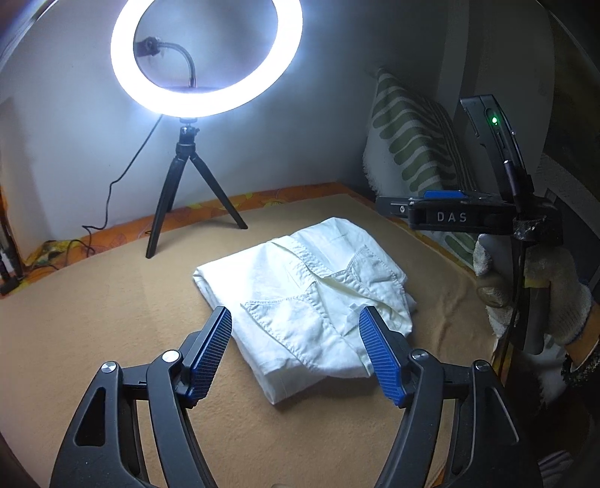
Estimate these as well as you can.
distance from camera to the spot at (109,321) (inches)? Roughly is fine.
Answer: around 7 inches
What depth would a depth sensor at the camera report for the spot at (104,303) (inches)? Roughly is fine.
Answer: around 8 inches
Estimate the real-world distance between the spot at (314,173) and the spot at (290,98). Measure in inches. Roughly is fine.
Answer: around 9 inches
